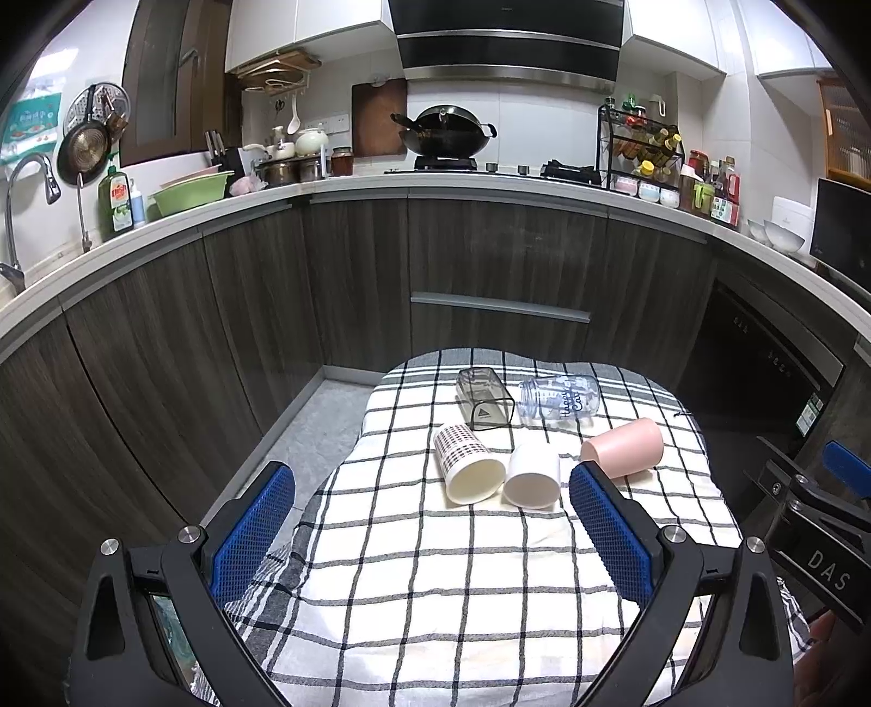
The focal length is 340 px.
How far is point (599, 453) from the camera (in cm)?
37.1
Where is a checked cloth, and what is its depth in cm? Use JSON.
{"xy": [490, 570], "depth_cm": 30.2}
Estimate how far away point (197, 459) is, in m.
0.69
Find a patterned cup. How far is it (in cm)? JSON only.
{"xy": [467, 463], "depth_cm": 35.0}
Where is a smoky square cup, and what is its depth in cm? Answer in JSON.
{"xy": [484, 399], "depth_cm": 54.1}
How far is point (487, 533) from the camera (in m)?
0.34
